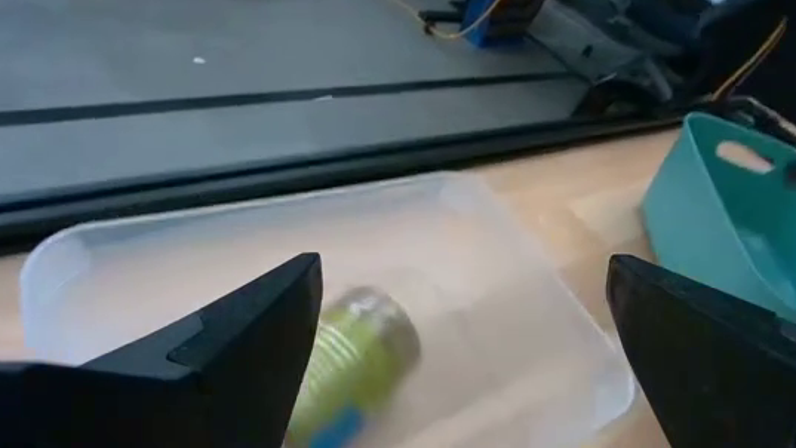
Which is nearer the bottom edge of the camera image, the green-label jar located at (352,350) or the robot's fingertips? The green-label jar located at (352,350) is nearer the bottom of the camera image than the robot's fingertips.
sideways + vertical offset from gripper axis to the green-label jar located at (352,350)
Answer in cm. It's 3.2 cm left and 6.6 cm down.
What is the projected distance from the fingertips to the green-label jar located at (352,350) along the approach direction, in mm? Approximately 58 mm.
